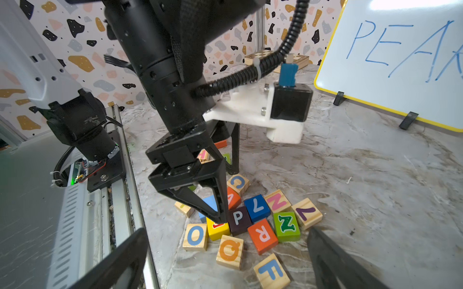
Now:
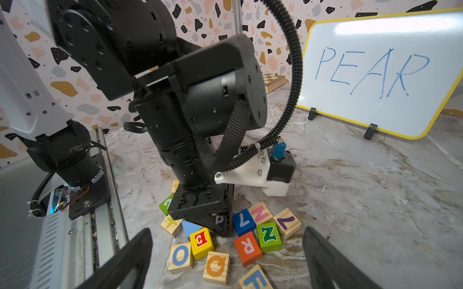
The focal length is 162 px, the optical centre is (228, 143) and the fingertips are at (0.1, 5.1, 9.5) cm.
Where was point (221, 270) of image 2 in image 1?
[234, 255]
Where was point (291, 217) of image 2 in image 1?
[311, 208]
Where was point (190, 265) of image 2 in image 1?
[204, 247]
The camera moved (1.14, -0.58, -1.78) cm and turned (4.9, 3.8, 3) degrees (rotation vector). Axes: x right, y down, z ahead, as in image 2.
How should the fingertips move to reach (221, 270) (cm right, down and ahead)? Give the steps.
In image 1: (234, 255)
Lens distortion: small
With the camera's turn undone = (234, 255) rotated by (-4.9, -3.8, -3) degrees = (230, 276)
Disparity in x = 230 − 221 = 9 px, too small to triangulate
Depth by eye ≈ 20.7 cm
Right of the camera ≈ -0.9 cm
Down from the camera ≈ 15.2 cm
Offset = (right, down, depth) − fingertips = (-0.9, 15.2, 20.7) − (0.1, 5.1, 9.5) = (-1.0, 10.1, 11.2) cm
Would the fingertips close on that exact spot? no
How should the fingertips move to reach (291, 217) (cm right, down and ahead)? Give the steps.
In image 1: (311, 208)
Lens distortion: small
With the camera's turn undone = (311, 208) rotated by (-4.9, -3.8, -3) degrees = (304, 218)
Disparity in x = 304 − 291 = 13 px
Pixels from centre = 304 − 228 = 76 px
Depth = (focal length × move right − pixels from centre × move ahead) ÷ disparity = (162 × 1.14 − 76 × (-1.78)) ÷ 13 = (184.68 − (-135.28)) ÷ 13 = 319.96 ÷ 13 = 24.6 cm
Right of the camera ≈ 9.6 cm
Down from the camera ≈ 10.4 cm
Offset = (right, down, depth) − fingertips = (9.6, 10.4, 24.6) − (0.1, 5.1, 9.5) = (9.5, 5.3, 15.1) cm
Would the fingertips close on that exact spot? no
